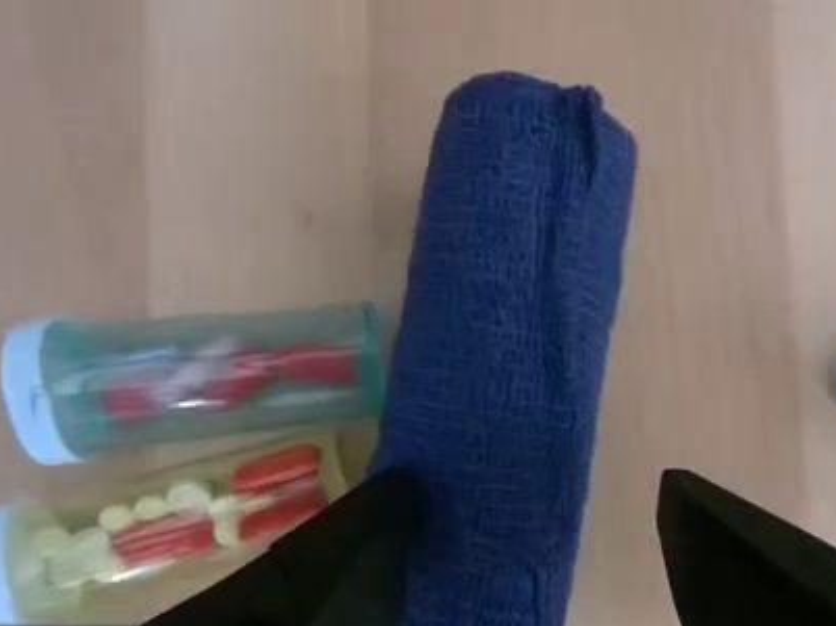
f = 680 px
If the white cap seen at (19, 354) were shoved sideways into the dark blue wrap roll, which side of the white cap seen at (19, 354) would take the hit, left or right, as the camera sees it?
right
Which way would you flick the white cap seen at (19, 354), left or right from the camera's view, to widen its gap to the dark blue wrap roll?
left
